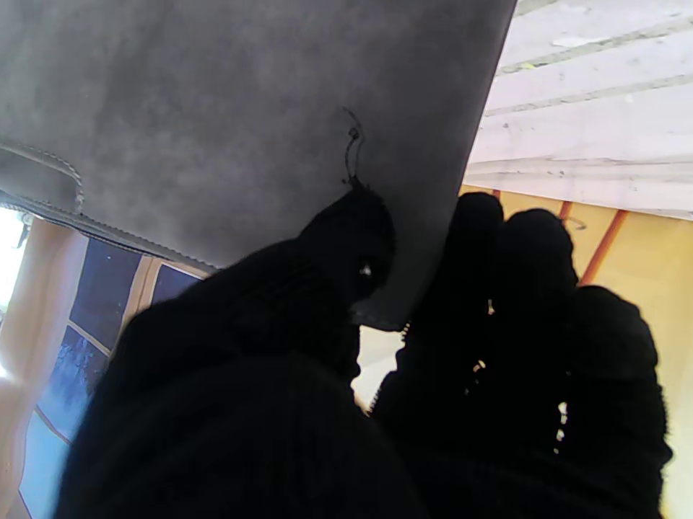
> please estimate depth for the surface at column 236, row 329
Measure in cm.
6.9 centimetres
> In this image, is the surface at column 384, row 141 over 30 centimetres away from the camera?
no
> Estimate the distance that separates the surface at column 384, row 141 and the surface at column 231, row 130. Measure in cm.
5.3 centimetres
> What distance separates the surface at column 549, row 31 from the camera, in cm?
20.8 centimetres
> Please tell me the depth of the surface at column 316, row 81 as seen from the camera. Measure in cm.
12.5 centimetres
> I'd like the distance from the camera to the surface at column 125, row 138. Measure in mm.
150 millimetres
